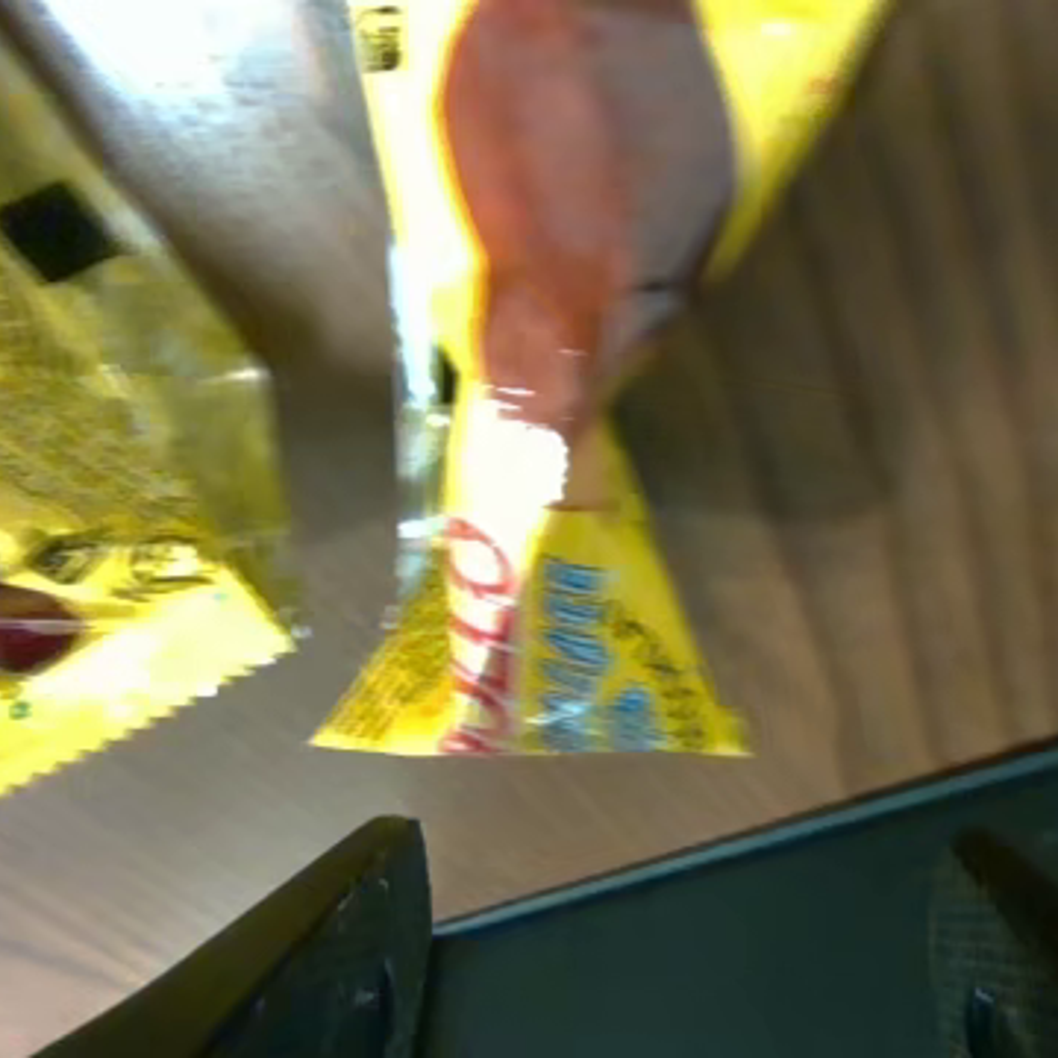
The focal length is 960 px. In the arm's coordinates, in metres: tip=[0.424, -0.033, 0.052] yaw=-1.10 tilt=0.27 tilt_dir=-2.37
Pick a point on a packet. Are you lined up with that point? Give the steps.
Packet: pixel (4, 480)
Spot straight below the gripper: (649, 675)
Error right in the image ≈ -0.065 m
Error up in the image ≈ 0.029 m
Image right, in the arm's axes = (cos(yaw), sin(yaw)) = (cos(-1.10), sin(-1.10)) = (0.454, -0.891)
Image up, in the arm's axes = (-sin(yaw), cos(yaw)) = (0.891, 0.454)
Move = error right · image right + error up · image up = -0.065 · (0.454, -0.891) + 0.029 · (0.891, 0.454) = (-0.004, 0.071) m
Goal = tip + move = (0.424, -0.033) + (-0.004, 0.071) = (0.420, 0.038) m
Distance to move = √((-0.004)² + 0.071²) = 0.071 m
Lined up (within 0.02 m)? 0.071 ≥ 0.02, so no
